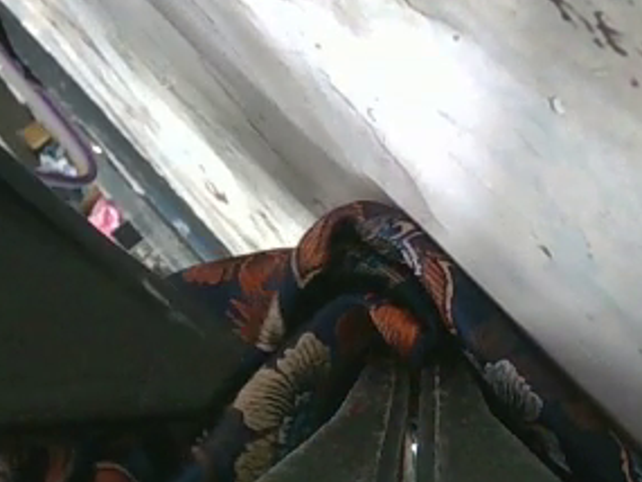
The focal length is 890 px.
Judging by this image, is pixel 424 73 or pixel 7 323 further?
pixel 7 323

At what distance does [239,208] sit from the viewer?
260 millimetres

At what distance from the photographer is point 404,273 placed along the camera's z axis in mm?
128

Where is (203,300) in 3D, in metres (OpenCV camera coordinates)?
(-0.018, 0.009, 0.143)

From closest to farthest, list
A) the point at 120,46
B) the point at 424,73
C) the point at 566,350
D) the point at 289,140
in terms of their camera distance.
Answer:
the point at 424,73 < the point at 566,350 < the point at 289,140 < the point at 120,46

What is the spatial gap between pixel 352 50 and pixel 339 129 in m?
0.026

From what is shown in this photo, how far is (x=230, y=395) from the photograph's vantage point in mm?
132

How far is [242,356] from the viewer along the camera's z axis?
0.133m

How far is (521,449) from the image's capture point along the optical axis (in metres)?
0.093

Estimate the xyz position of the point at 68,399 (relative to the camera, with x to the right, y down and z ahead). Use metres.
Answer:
(-0.034, 0.022, 0.128)

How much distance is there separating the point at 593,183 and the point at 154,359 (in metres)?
0.078

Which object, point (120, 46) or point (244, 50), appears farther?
point (120, 46)

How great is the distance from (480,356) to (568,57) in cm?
6.1

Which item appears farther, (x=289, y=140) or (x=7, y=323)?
(x=289, y=140)

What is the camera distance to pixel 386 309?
129 mm

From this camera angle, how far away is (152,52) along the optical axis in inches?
8.03

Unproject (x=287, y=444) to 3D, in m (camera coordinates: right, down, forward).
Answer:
(-0.004, 0.028, 0.125)

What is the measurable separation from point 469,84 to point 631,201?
19 mm

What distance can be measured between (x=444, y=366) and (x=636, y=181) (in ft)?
0.208

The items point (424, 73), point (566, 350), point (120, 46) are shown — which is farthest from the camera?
point (120, 46)

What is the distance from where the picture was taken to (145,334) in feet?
0.439

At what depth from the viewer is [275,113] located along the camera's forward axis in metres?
0.148
